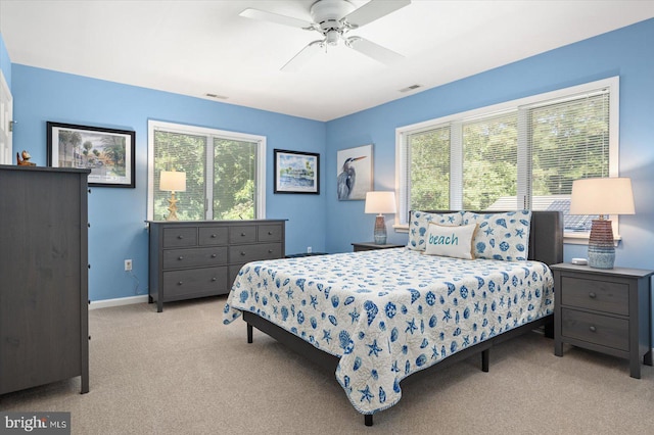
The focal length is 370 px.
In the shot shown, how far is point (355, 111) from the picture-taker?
5383 mm

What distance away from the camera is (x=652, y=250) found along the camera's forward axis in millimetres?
2715

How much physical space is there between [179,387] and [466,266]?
7.04ft

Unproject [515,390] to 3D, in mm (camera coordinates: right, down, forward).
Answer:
(1103, 1014, 2166)

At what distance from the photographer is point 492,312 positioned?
239 centimetres

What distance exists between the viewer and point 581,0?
2500mm

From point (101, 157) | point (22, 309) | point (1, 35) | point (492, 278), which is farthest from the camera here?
point (101, 157)

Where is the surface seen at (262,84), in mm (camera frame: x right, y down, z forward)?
(-736, -1513, 4199)

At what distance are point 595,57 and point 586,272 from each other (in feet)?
5.89

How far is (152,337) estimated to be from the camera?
3.09 metres

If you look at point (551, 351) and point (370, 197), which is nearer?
point (551, 351)

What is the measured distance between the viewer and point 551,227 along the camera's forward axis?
3.16 meters

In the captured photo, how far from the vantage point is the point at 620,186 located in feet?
8.43

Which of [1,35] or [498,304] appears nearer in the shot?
[498,304]

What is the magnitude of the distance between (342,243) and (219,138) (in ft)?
7.62

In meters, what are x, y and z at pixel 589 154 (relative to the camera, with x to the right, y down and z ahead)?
(2.22, -0.53, 3.13)

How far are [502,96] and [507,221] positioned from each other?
1.31 meters

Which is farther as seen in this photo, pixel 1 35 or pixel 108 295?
pixel 108 295

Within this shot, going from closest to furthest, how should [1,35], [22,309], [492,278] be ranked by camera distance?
[22,309]
[492,278]
[1,35]

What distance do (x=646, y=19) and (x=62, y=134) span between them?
17.2 ft

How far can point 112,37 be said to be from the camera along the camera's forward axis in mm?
3033

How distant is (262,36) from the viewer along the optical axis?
303 centimetres

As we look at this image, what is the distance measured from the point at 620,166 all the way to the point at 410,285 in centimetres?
213
